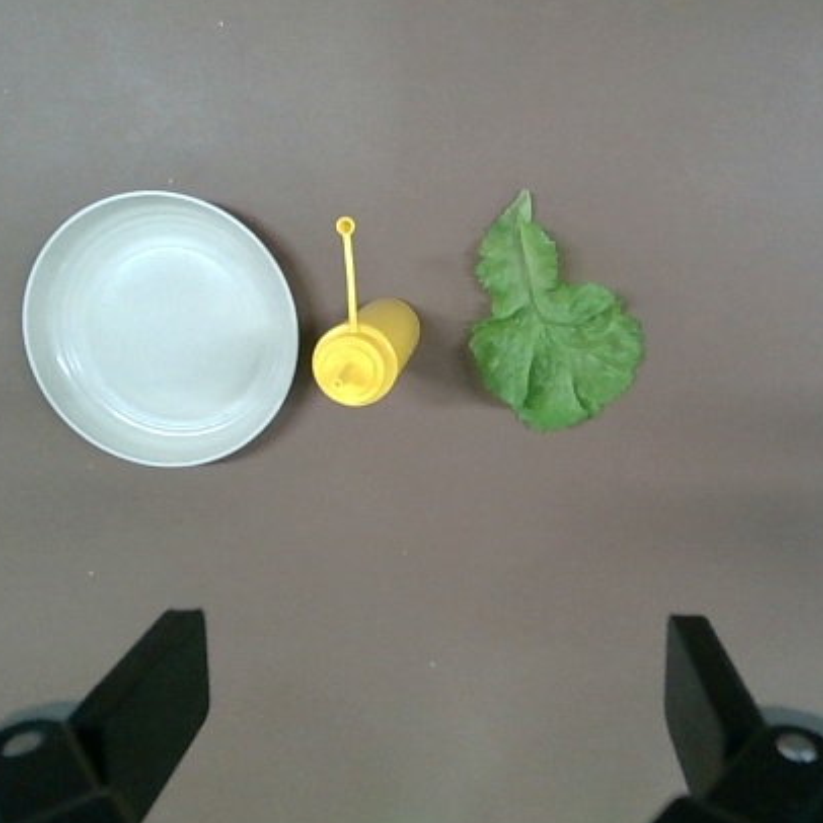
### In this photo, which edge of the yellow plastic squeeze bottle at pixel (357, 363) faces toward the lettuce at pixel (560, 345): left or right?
right

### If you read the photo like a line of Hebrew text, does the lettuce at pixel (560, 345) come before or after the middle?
before

